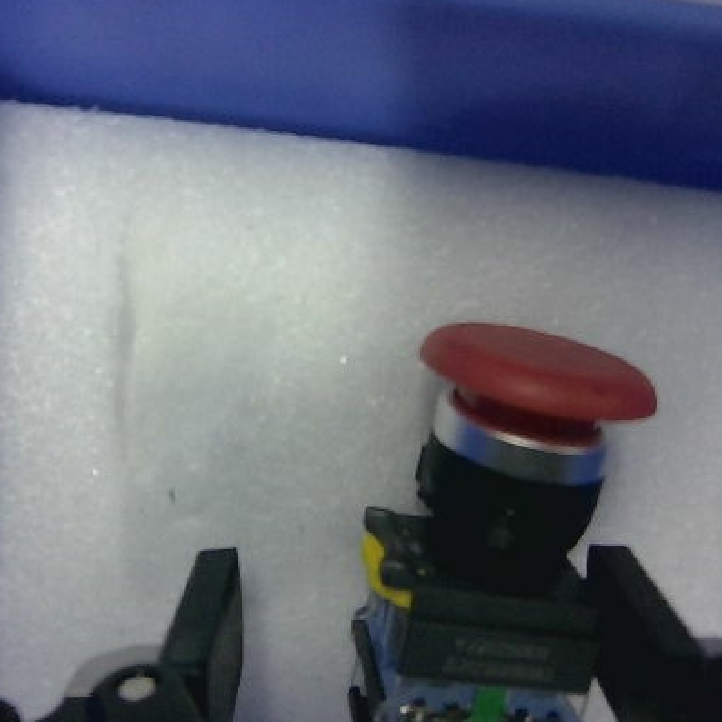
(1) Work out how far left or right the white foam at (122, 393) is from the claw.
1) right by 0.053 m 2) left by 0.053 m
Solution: 2
